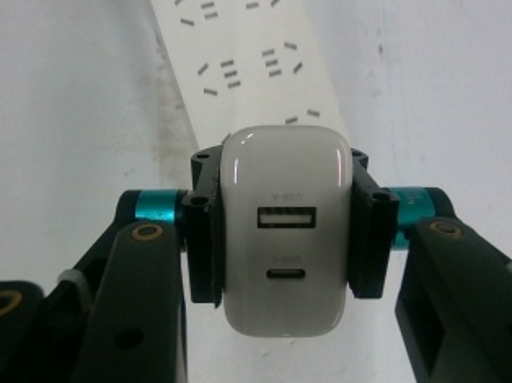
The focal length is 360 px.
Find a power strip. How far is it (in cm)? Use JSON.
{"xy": [238, 43], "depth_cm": 20.4}
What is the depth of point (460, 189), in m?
0.252
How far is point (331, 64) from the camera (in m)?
0.243
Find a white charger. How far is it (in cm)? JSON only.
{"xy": [287, 173], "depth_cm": 9.3}
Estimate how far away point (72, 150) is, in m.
0.214
